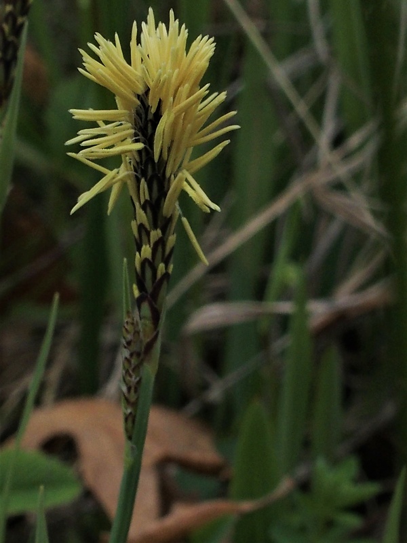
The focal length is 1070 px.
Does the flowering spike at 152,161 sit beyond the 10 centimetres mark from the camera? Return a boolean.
False
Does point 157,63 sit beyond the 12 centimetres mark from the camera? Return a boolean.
False
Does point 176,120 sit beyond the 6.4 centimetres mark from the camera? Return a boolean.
True
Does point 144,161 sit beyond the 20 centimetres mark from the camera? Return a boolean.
False
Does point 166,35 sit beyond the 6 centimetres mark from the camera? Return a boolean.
True
